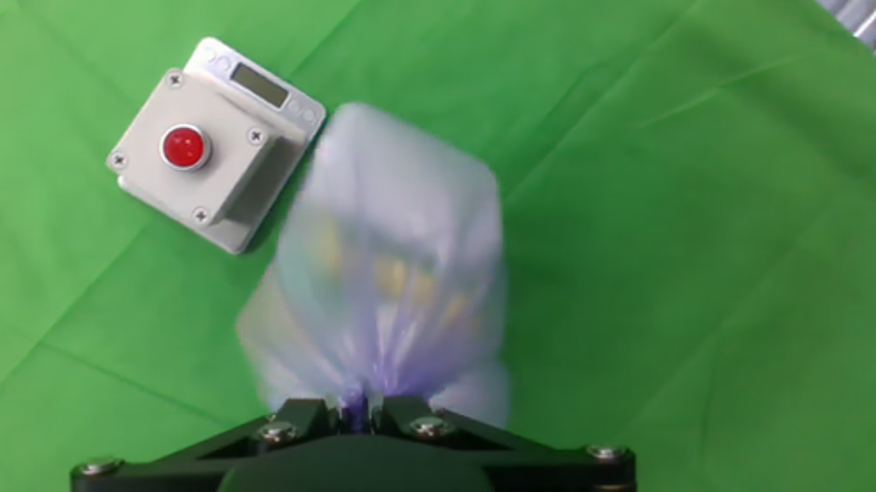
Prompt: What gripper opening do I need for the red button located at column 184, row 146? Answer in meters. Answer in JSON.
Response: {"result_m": 0.027}

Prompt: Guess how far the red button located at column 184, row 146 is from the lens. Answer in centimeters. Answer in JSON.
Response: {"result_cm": 47.0}

